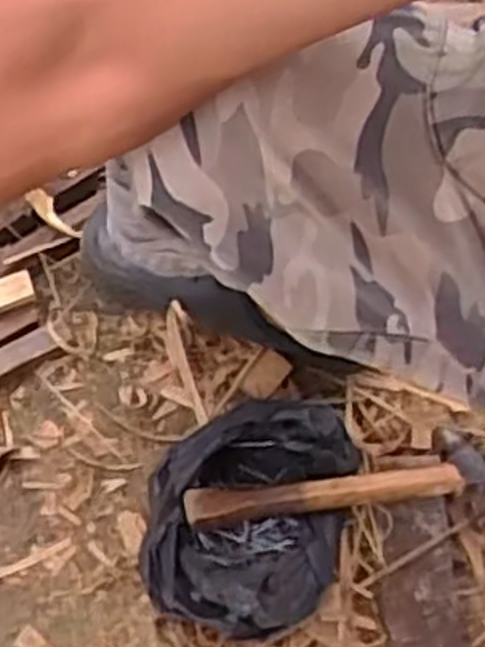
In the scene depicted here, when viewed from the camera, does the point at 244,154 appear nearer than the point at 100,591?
Yes

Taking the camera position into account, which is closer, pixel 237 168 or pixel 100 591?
pixel 237 168

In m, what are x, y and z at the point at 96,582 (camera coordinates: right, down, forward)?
(-0.121, 0.212, 0.812)

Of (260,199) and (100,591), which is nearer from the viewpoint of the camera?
(260,199)

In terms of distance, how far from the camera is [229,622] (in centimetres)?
73.8

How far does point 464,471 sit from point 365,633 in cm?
15.1

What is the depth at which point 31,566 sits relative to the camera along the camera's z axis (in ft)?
2.667

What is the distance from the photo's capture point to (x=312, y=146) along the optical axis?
38.0cm

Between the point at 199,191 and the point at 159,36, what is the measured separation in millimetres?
94

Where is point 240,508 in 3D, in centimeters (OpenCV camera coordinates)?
(-0.2, 14.1, 76.2)

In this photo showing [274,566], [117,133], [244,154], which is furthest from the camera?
[274,566]

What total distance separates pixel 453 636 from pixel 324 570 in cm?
12.7

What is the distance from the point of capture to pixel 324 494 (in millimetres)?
783

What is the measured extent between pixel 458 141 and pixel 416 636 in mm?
520

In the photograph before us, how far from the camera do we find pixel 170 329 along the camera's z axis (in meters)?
0.832

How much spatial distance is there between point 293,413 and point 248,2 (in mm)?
519

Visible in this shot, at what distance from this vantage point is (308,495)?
78.1 cm

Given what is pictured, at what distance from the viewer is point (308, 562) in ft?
2.500

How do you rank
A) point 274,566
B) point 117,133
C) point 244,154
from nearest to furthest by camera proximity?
point 117,133, point 244,154, point 274,566

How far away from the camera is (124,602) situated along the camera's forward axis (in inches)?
31.88

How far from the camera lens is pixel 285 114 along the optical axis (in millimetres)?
375

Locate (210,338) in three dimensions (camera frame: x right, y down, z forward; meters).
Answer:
(-0.029, 0.013, 0.863)

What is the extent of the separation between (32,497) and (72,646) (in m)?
0.123
